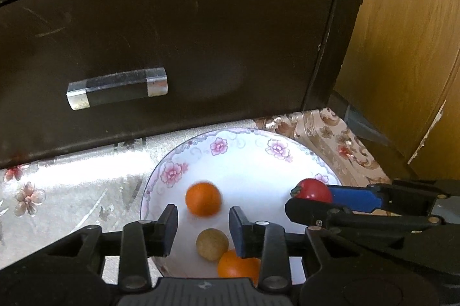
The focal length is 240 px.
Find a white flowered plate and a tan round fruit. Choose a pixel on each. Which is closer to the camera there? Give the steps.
White flowered plate: pixel (169, 171), depth ≈ 21.9 cm
Tan round fruit: pixel (212, 245), depth ≈ 17.0 cm
Depths: 17.0 < 21.9
Closer: tan round fruit
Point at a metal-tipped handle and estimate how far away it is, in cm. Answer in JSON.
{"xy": [116, 88], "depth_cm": 19.2}
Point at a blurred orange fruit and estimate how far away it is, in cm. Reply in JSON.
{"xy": [202, 199], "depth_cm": 20.1}
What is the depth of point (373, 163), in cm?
26.9
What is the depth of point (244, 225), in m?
0.117
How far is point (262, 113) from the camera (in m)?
0.290
